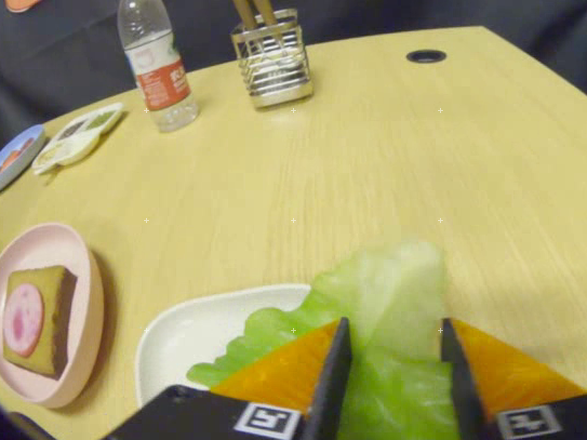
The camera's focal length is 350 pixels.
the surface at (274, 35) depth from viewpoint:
13 in
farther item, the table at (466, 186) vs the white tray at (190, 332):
the table
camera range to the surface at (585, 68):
21 in
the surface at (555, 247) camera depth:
7 in
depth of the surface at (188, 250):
10 in
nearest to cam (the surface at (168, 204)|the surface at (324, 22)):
the surface at (168, 204)
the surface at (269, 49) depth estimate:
13 in
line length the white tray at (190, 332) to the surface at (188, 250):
3 in
